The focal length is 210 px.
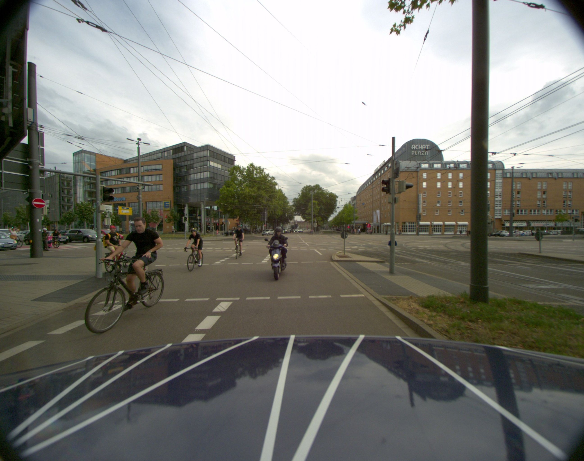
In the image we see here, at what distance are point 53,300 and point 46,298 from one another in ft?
1.07

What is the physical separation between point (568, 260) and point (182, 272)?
18.2 meters

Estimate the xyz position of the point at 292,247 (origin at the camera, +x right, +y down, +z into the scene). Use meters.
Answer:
(-0.08, 1.34, 18.24)

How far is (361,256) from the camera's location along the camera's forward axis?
1245 centimetres

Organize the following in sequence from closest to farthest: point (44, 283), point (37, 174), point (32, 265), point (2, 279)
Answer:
point (44, 283) → point (2, 279) → point (32, 265) → point (37, 174)

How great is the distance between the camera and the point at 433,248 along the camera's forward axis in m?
17.5

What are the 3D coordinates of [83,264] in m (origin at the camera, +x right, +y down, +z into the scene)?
(-10.71, 1.64, 10.47)

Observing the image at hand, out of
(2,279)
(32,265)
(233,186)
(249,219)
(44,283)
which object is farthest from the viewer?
(249,219)

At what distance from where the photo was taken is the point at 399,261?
10.6m

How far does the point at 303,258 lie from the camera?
11227 millimetres

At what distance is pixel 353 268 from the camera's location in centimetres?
837

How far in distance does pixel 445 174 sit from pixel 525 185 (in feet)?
81.2

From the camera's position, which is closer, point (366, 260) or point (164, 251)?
point (366, 260)

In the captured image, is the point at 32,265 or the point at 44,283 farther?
the point at 32,265

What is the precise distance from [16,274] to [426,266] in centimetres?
1671

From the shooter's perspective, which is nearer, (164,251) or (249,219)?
(164,251)

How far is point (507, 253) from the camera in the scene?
13.9 m

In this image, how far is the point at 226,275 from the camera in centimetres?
785

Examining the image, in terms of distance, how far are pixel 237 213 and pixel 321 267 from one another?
50.0 meters

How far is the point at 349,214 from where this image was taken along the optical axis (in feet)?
230

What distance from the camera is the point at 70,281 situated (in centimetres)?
706

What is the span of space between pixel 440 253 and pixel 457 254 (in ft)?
3.15

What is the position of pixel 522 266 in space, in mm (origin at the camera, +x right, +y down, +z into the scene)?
(10477, 1534, 9352)
